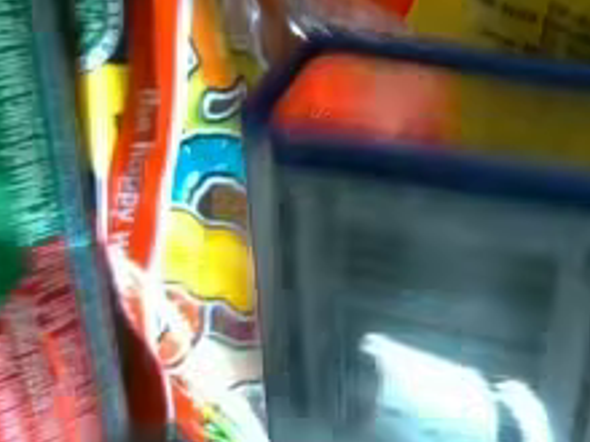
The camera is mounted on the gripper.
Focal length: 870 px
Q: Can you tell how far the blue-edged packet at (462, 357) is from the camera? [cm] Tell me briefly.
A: 7.2 centimeters, roughly.
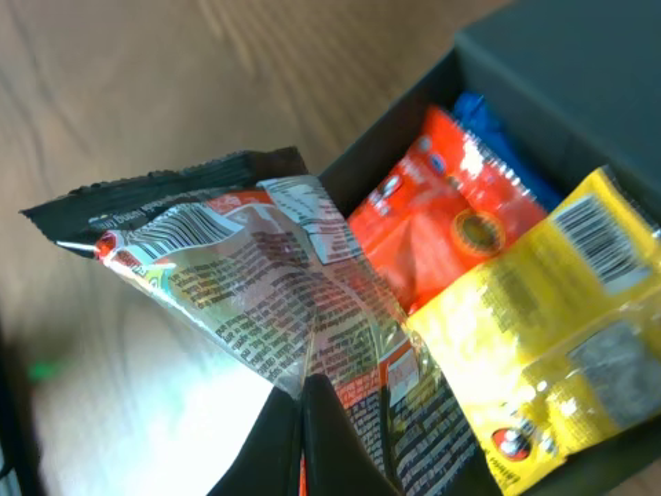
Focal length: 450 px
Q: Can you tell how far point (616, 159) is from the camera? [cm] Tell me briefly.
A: 20.2 centimeters, roughly.
